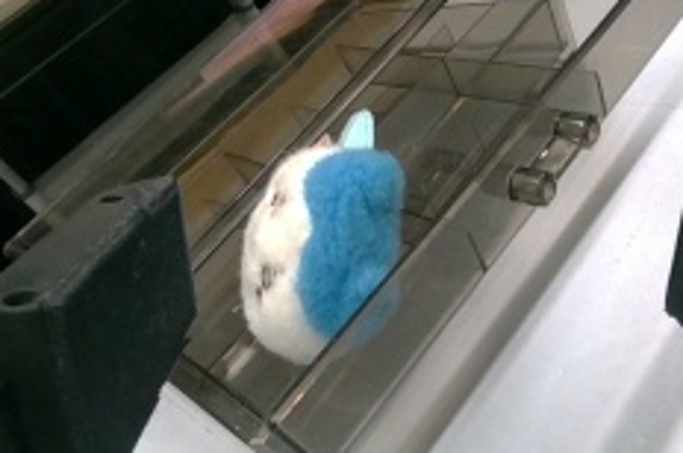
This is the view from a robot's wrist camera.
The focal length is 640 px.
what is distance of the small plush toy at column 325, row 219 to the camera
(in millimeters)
169 mm
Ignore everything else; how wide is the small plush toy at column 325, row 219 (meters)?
0.062 m
